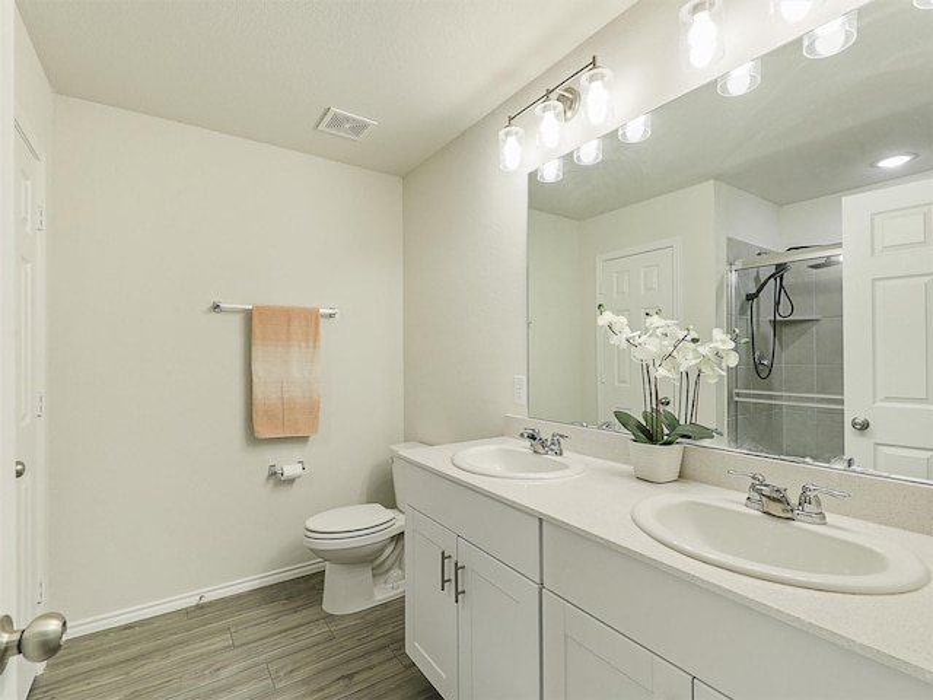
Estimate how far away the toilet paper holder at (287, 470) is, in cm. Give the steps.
Edge pixels: (267, 474), (306, 469)
Actual span ≈ 21.0 cm
Apparent span = sqrt((306 - 267)^2 + (474 - 469)^2) = 39 px
Focal length ≈ 460 px
Depth = focal length * actual span / apparent span = 460 * 21.0 / 39 = 247.7 cm
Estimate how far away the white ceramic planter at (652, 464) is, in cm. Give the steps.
Edge pixels: (630, 459), (682, 459)
Actual span ≈ 15.3 cm
Apparent span = 682 - 630 = 52 px
Depth = focal length * actual span / apparent span = 460 * 15.3 / 52 = 135.3 cm
